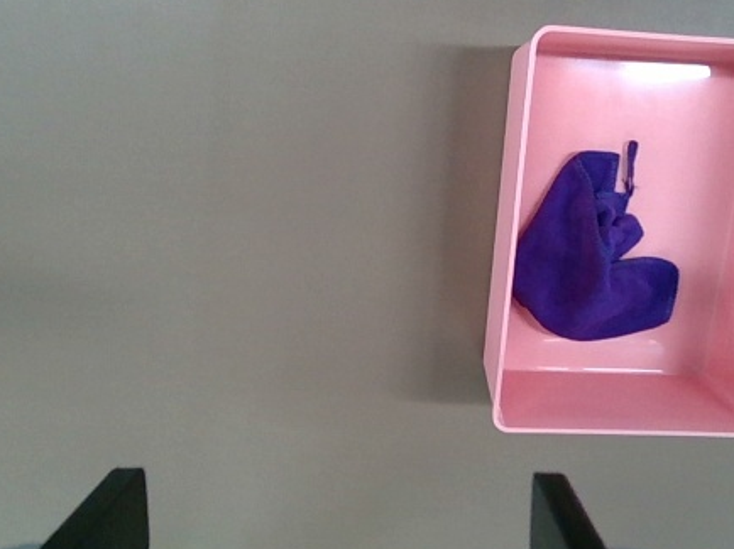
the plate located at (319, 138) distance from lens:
Not found.
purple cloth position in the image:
(589, 266)
